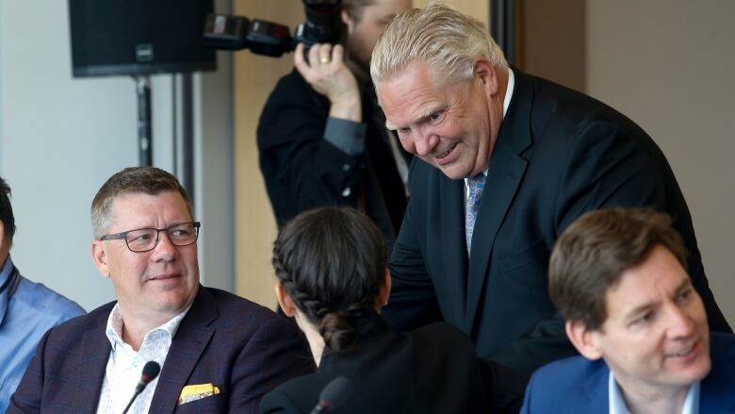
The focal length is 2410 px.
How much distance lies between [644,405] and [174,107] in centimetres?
689

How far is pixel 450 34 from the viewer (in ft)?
14.9

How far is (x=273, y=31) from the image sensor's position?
779cm

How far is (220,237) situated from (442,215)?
557 cm

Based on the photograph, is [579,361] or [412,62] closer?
[579,361]

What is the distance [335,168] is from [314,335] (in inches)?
122

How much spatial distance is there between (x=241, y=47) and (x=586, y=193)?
3681mm

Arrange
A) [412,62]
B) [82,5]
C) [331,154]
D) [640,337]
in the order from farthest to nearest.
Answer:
[82,5]
[331,154]
[412,62]
[640,337]

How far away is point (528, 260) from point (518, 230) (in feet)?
0.20

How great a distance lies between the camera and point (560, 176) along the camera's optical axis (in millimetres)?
4457

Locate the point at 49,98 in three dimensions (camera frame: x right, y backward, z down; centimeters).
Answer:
(-136, -1034, -46)

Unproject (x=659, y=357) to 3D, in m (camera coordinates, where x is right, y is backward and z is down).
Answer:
(0.41, -3.37, 0.21)

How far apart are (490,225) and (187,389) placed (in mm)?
698

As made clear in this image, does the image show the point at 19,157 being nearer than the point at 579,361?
No

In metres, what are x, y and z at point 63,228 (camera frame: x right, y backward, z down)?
(-1.32, -10.49, 0.09)

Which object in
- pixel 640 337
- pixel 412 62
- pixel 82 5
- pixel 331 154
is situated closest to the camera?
pixel 640 337

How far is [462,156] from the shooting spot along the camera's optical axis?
4.61m

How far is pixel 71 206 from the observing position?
10484 millimetres

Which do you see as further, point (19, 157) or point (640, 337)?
point (19, 157)

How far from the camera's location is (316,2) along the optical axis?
736 centimetres

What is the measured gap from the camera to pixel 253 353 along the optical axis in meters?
4.82

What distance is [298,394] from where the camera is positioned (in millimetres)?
3805

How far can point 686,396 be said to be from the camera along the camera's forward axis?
3504 mm
